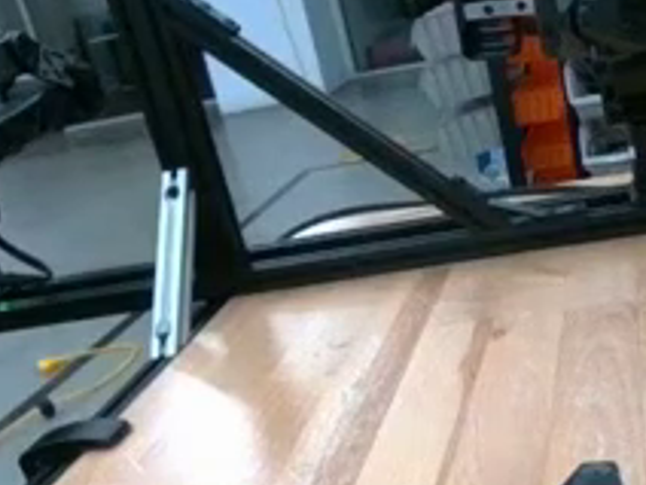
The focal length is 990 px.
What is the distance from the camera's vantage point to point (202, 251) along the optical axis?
818mm

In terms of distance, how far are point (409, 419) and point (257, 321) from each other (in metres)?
0.24

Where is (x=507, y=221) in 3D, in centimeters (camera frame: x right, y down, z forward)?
(14.5, -1.7, 76.2)

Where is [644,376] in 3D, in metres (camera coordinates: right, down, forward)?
(0.170, 0.071, 0.500)

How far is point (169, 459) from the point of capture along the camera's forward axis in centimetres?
57.2

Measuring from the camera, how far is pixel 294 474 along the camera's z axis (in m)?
0.52

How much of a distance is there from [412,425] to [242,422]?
11.2cm

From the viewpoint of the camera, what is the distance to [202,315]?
81.2 centimetres

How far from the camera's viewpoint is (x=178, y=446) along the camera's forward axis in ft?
1.91

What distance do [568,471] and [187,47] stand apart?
475 millimetres

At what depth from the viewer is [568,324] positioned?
0.59 m

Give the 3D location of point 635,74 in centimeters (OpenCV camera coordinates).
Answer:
(22.2, -12.0, 68.3)

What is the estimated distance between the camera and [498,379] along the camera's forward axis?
552 millimetres

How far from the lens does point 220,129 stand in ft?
2.76

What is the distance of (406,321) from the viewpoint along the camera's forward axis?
0.67 m
